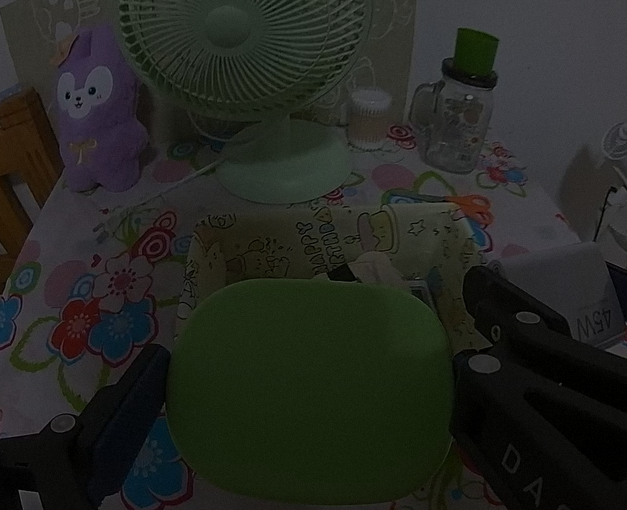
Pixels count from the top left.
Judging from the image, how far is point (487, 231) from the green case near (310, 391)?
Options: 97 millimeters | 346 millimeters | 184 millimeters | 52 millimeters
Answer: 346 millimeters
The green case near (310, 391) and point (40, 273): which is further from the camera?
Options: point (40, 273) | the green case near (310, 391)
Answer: point (40, 273)
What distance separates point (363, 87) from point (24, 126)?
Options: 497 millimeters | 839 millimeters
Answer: 497 millimeters
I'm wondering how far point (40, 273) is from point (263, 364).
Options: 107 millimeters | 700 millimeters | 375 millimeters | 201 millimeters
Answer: 375 millimeters
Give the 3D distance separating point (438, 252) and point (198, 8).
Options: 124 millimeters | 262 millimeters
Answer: 262 millimeters
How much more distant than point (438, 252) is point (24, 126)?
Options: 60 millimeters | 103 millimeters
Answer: 103 millimeters
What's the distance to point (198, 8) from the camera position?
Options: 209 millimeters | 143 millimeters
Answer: 209 millimeters
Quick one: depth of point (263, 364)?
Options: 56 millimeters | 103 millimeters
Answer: 103 millimeters
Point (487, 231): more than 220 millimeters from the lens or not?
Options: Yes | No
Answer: Yes
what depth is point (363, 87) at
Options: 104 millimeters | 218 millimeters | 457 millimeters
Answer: 457 millimeters
